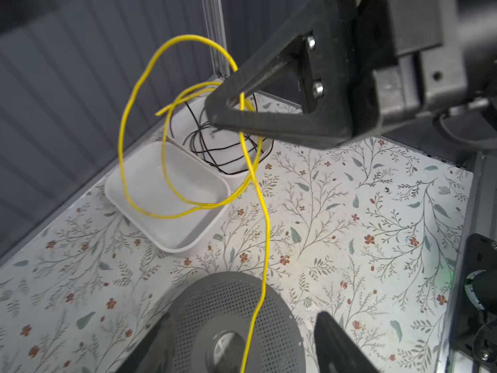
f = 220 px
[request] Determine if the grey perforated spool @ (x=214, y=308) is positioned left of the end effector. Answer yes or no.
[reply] Yes.
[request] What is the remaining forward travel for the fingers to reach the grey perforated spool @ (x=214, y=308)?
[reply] 15.4 centimeters from the fingertips.
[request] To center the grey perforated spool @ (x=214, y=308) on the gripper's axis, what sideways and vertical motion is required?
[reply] It's 3.9 centimeters to the left and 18.2 centimeters down.
